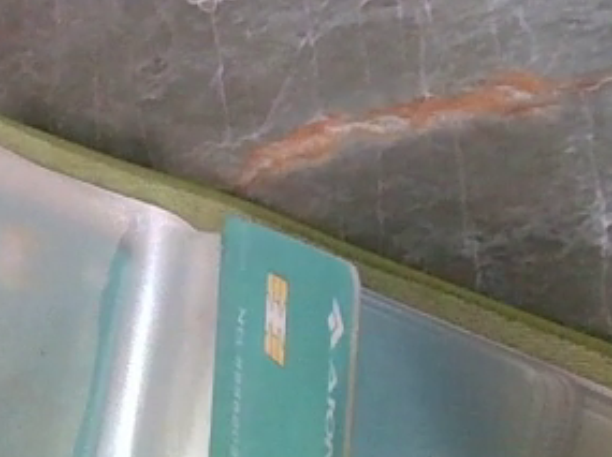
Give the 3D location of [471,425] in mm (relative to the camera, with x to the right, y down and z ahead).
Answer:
(23, 27, 114)

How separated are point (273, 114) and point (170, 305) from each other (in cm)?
3.5

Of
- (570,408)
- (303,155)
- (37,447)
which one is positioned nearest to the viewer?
(570,408)

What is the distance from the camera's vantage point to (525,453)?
10.9 cm

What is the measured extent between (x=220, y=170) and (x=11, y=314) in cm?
5.3

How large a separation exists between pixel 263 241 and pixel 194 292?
0.02 m

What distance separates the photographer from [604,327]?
10.6cm

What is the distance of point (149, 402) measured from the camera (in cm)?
14.2

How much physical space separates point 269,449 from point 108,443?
0.05 metres

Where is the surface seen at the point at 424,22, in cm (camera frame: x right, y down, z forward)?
(1.7, -2.9, 12.0)

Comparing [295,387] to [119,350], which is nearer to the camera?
[295,387]

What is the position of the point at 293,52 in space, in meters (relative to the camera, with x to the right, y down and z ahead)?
(-0.002, -0.028, 0.134)

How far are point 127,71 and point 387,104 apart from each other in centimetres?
5.7

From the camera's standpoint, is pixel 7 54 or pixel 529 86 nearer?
pixel 529 86

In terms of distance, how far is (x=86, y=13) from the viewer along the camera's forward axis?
164 millimetres

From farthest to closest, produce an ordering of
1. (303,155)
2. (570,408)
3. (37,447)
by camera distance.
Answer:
(37,447) → (303,155) → (570,408)

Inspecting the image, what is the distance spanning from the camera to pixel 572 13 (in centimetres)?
10.7

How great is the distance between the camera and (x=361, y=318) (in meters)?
0.12

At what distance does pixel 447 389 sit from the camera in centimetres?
11.6

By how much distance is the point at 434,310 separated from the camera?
0.12 meters

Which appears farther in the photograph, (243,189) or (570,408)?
(243,189)

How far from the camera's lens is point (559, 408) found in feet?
0.35

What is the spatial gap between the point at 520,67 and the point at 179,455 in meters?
0.08
